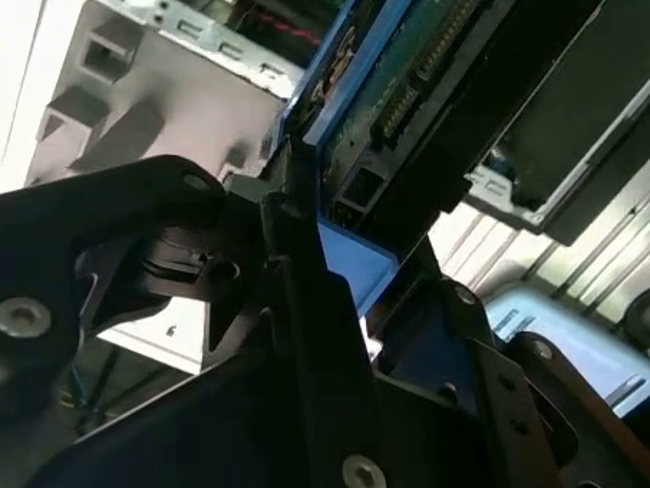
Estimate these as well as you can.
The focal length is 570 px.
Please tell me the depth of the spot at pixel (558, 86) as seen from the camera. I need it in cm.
39.3 cm.
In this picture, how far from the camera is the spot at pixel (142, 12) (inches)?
10.5 in.
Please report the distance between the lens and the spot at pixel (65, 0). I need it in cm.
42.4 cm.
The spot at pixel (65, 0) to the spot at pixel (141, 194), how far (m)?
0.404 m.
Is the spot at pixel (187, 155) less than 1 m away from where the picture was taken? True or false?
True.
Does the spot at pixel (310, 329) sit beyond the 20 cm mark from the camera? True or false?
False.
